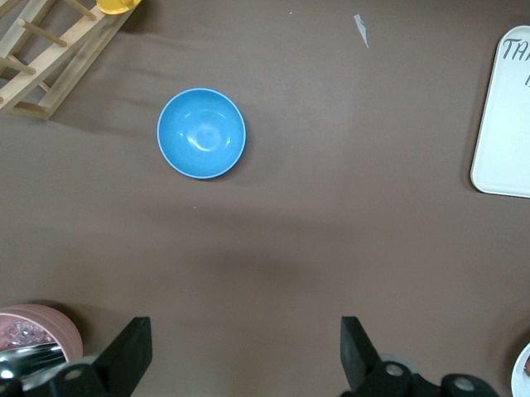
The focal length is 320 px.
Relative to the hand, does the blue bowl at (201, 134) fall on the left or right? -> left
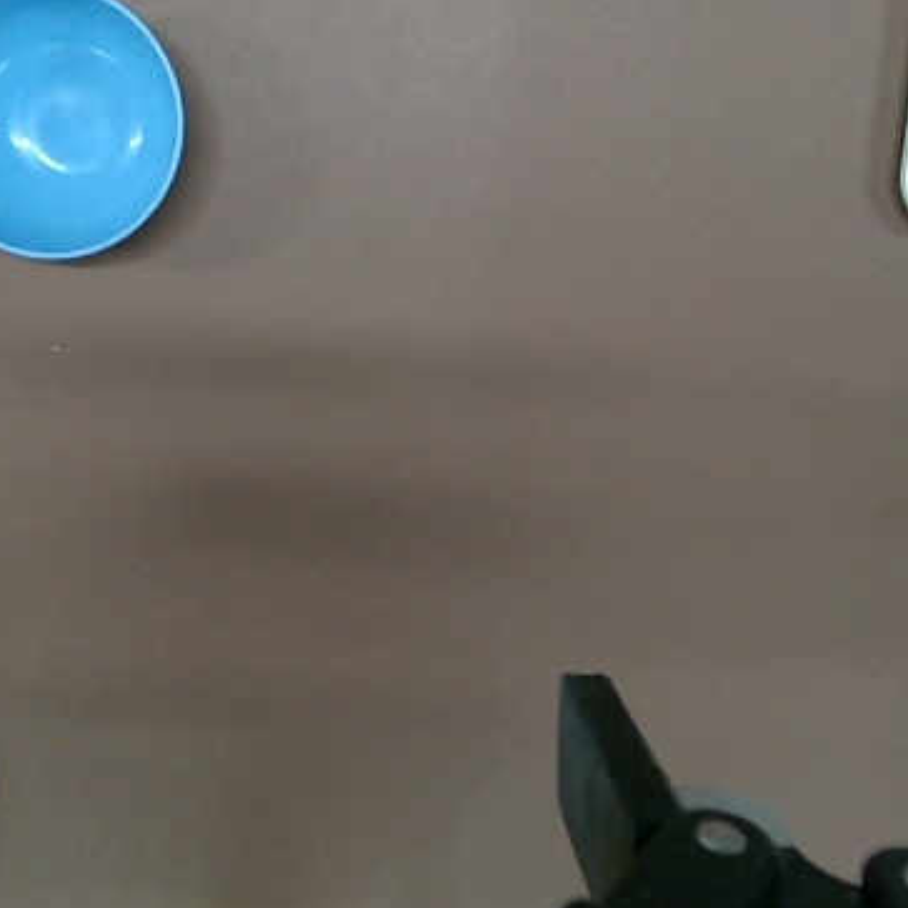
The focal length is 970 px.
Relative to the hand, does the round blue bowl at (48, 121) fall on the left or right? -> left
